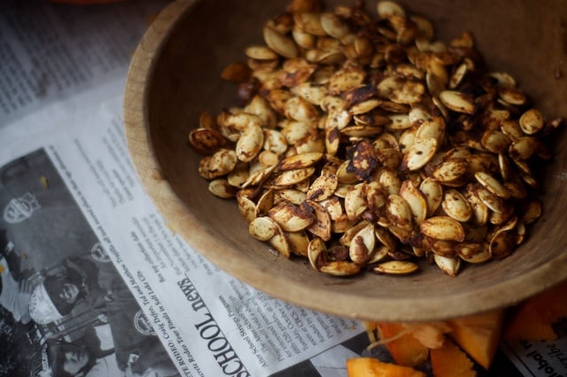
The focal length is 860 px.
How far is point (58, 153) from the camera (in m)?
0.41
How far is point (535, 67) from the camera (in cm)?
36.8
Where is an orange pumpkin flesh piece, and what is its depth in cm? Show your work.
Pixel: (478, 335)
Edges: (466, 352), (497, 310)
Size in the image = sqrt((497 - 466)^2 + (352 - 310)^2) = 52 px
Actual size ≈ 2.1 cm
Depth = focal length * actual size / size in the image = 860 * 2.1 / 52 = 34.7 cm
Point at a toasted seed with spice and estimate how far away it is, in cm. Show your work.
Pixel: (396, 267)
Edges: (372, 268), (418, 267)
Size in the image = sqrt((418 - 372)^2 + (268 - 267)^2) = 46 px
Actual size ≈ 1.7 cm
Depth = focal length * actual size / size in the image = 860 * 1.7 / 46 = 31.8 cm
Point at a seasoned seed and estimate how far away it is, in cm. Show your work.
Pixel: (291, 216)
Edges: (267, 213), (314, 219)
Size in the image = sqrt((314 - 267)^2 + (219 - 213)^2) = 47 px
Actual size ≈ 1.8 cm
Depth = focal length * actual size / size in the image = 860 * 1.8 / 47 = 32.9 cm
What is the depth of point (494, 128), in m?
0.35
